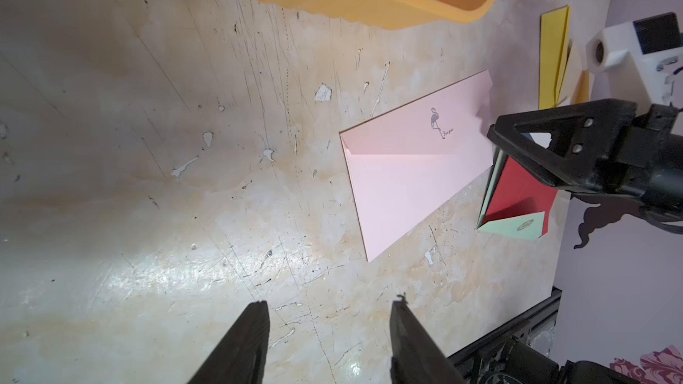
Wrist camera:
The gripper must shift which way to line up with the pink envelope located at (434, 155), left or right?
right
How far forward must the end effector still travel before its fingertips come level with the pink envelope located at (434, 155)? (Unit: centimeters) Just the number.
17.7
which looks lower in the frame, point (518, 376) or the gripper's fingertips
point (518, 376)
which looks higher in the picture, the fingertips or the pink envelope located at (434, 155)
the pink envelope located at (434, 155)
